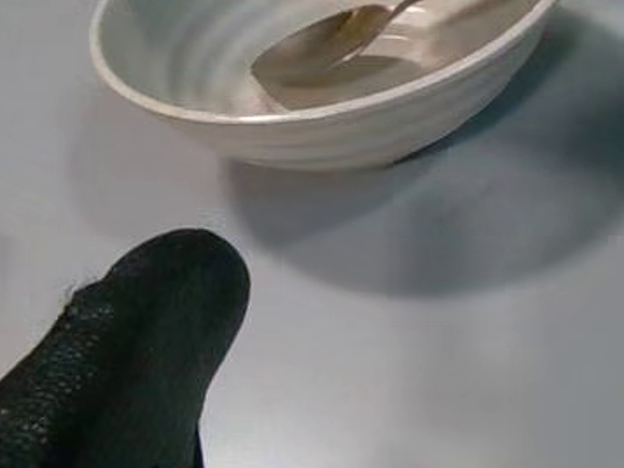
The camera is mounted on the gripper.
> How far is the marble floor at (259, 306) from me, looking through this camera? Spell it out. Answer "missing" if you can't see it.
missing
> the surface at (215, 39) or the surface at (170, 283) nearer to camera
The surface at (170, 283).
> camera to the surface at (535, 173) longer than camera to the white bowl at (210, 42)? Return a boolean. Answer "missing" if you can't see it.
False
